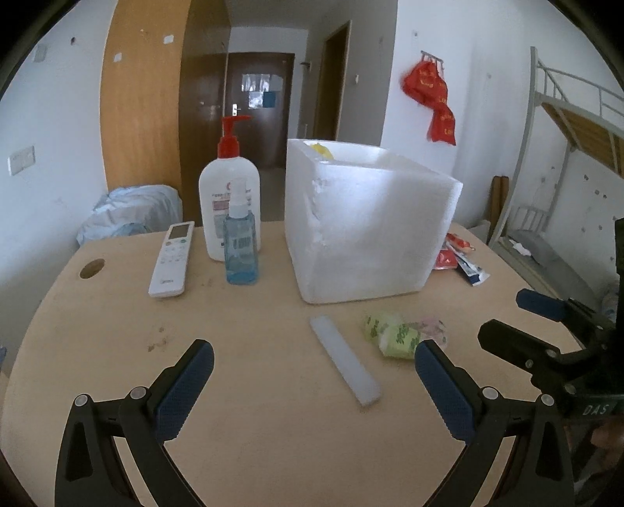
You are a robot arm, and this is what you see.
Query: If someone accidentally deleted half the image and the remote vanished, which half went, right or left?
Result: Left
Query: To retreat from the remote, should a gripper at the image's centre head left or right in the picture?
Result: Right
